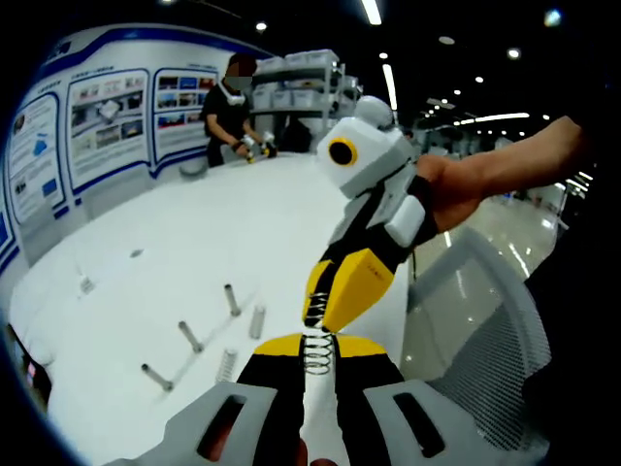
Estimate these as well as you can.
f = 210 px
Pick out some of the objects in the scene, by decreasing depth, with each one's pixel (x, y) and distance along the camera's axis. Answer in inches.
- white plastic bin: [346, 107], 114.1 in
- white plastic bin: [349, 82], 103.2 in
- white plastic bin: [262, 97], 89.0 in
- white plastic bin: [280, 98], 86.3 in
- white plastic bin: [302, 98], 82.5 in
- white plastic bin: [274, 64], 73.9 in
- metal rod: [235, 310], 10.9 in
- metal rod: [258, 316], 10.8 in
- metal rod: [197, 347], 8.4 in

